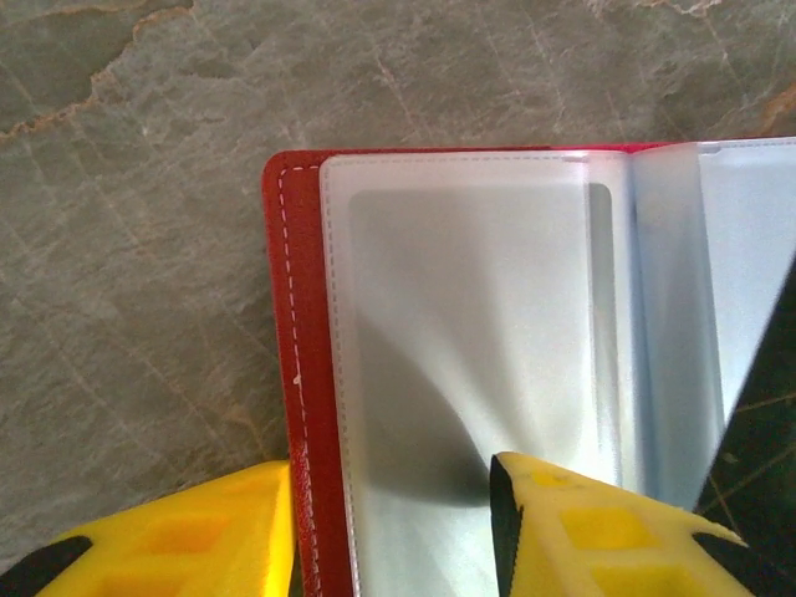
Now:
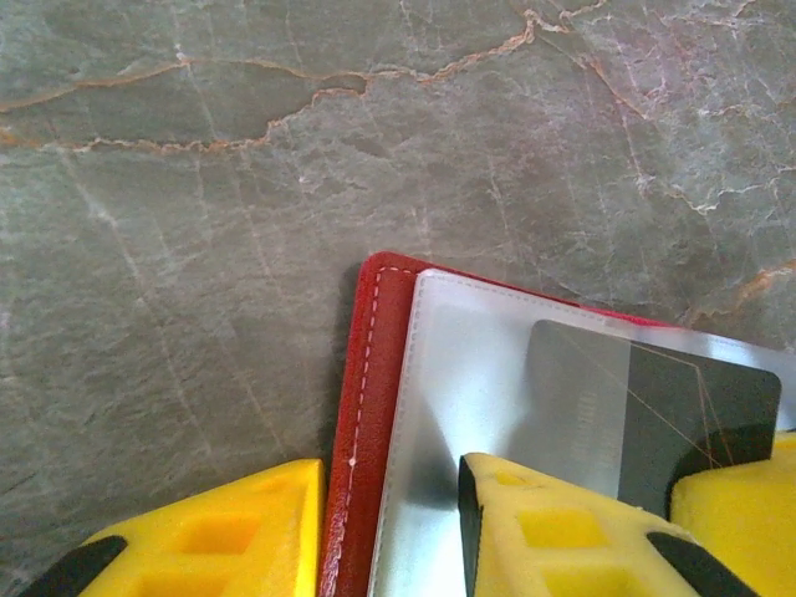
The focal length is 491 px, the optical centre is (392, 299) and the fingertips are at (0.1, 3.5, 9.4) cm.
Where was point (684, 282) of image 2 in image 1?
[678, 117]
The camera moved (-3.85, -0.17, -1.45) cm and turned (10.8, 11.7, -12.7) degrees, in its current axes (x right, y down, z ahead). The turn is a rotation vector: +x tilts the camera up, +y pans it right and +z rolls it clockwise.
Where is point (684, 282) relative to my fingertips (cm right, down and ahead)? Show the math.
Match in image 1: (678, 117)
Lens distortion: small
Without the rotation = (678, 117) rotated by (-10.8, -11.7, 12.7) degrees = (568, 275)
Shift in x = 568 - 684 = -116 px
Pixels from centre = 568 - 392 = 176 px
Depth = (focal length * move right - pixels from centre * move ahead) / shift = (491 * (-3.85) - 176 * (-1.45)) / (-116) = (-1890.35 - (-255.2)) / (-116) = -1635.15 / (-116) = 14.1 cm
Right of the camera = (x - centre x) * depth / focal length = (684 - 392) * 14.1 / 491 = 8.4 cm
Down from the camera = (y - centre y) * depth / focal length = (282 - 299) * 14.1 / 491 = -0.5 cm
From the fingertips = (right, down, depth) - fingertips = (8.4, -0.5, 14.1) - (0.1, 3.5, 9.4) = (8.3, -4.0, 4.7) cm
Between the fingers? no
